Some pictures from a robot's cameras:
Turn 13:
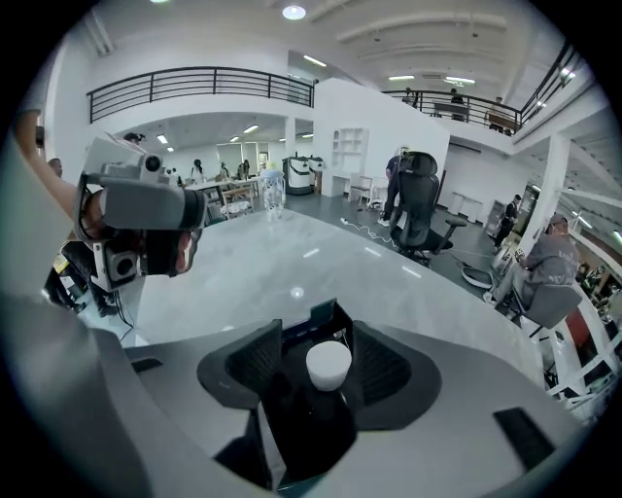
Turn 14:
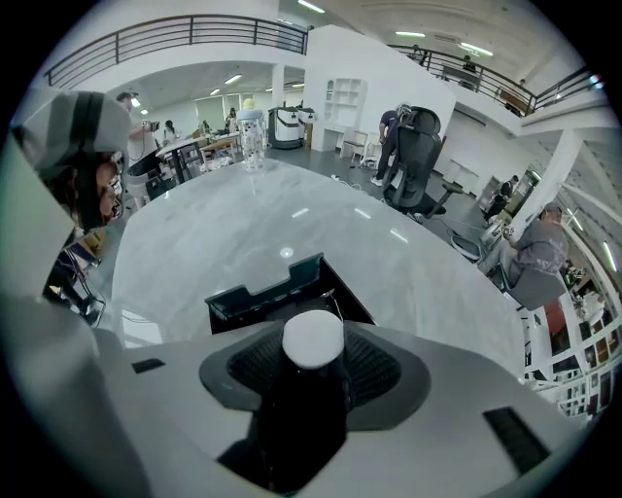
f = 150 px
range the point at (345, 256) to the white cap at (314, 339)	19.7cm.
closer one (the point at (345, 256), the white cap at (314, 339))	The white cap at (314, 339).
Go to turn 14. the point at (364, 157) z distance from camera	308.1cm.
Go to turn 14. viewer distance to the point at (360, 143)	313.1cm.
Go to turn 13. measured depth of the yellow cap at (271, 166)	49.9cm.
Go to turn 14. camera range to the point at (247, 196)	38.5cm.
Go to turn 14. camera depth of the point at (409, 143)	88.6cm.
